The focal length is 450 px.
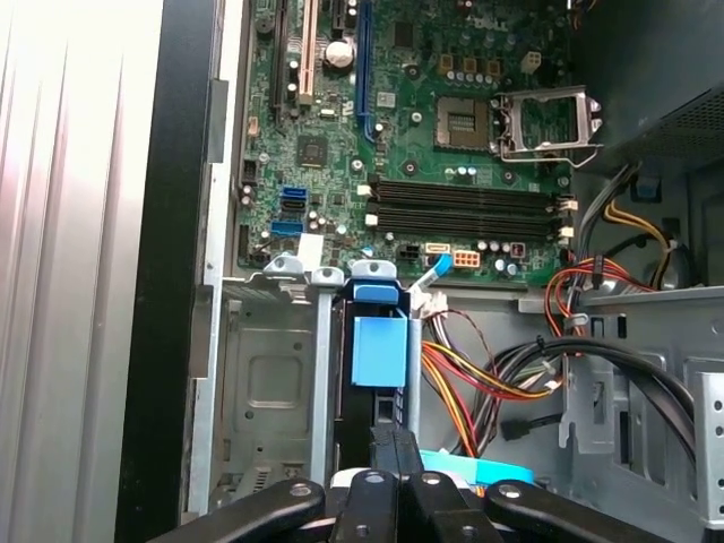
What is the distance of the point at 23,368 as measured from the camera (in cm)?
30.5

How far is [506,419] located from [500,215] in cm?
15.3

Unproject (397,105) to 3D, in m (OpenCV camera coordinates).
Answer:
(0.027, -0.130, 0.337)

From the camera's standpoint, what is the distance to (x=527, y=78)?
1.149 ft

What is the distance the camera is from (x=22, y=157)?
0.319 metres

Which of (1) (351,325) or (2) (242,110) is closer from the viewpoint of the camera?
(1) (351,325)

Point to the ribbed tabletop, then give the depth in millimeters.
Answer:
(67, 225), 318 millimeters

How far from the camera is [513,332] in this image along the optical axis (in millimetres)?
341

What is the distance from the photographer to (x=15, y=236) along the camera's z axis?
1.025 feet

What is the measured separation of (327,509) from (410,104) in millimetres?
302

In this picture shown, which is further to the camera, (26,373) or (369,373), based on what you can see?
(26,373)

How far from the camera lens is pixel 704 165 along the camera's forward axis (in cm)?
34.2

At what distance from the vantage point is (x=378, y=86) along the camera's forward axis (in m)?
0.337

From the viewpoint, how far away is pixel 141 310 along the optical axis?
0.148 meters

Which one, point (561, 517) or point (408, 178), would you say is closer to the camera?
point (561, 517)

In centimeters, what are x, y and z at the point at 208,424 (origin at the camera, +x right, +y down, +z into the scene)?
(-5.3, 5.1, 15.4)

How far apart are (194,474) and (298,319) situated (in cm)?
17.8

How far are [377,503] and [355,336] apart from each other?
0.079m
